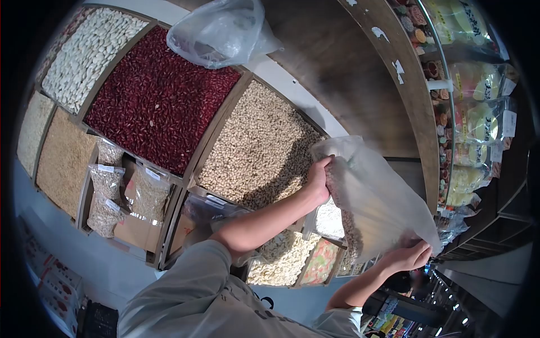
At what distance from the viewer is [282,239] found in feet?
2.237

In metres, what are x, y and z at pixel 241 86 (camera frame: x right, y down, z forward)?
(-0.094, -0.236, 0.382)

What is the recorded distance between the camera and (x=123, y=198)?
0.408 metres

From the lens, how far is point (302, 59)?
16.96 inches

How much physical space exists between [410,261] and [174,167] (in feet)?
1.697

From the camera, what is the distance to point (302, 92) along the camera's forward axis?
1.809 ft

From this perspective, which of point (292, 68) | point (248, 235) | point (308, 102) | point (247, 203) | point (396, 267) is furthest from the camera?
point (308, 102)

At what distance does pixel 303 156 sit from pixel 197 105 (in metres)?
0.335

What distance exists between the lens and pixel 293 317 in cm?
167.5

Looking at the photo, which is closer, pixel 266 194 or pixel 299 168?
pixel 266 194

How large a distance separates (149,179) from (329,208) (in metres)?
0.625

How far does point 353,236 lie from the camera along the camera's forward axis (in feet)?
1.156

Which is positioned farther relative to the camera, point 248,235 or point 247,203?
point 247,203

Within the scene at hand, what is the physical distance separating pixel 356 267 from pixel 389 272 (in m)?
1.278

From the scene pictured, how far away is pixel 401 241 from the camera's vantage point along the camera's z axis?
26.6 centimetres

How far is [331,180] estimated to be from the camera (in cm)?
40.4

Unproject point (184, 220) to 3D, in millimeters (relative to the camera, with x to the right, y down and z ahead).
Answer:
(-335, 144, 535)

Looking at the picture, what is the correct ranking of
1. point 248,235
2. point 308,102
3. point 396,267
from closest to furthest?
point 396,267
point 248,235
point 308,102

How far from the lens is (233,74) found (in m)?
0.385

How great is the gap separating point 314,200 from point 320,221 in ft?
0.838

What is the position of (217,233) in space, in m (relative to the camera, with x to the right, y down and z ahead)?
(-0.130, 0.114, 0.341)

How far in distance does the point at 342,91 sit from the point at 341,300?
67.3 centimetres
